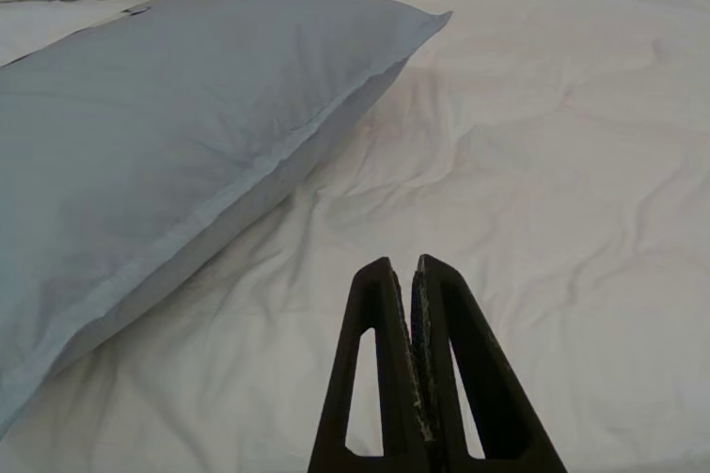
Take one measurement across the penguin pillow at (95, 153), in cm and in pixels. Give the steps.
Physical size ≈ 20.1 cm
Edges: (14, 62), (198, 269)
Apparent size = √((198 - 14)² + (269 - 62)²) = 277 px
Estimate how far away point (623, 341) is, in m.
0.45
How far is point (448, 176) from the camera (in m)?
0.61
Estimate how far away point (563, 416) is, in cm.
41.2
